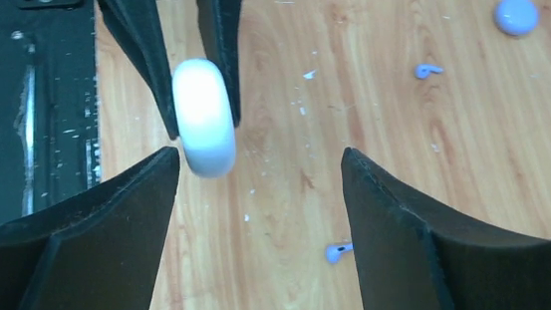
Quick check: width of the white earbud at (200, 95)? Report lengths in millimeters. Tell me briefly.
Answer: Best guess: 20 millimetres.
How long is the white earbud at (200, 95) in actual size? Report lengths in millimeters. Tell me briefly.
Answer: It comes to about 47 millimetres.
What depth would a depth sensor at the camera report for the white earbud at (200, 95)? Report lengths in millimeters. Tell me briefly.
Answer: 144 millimetres or so.
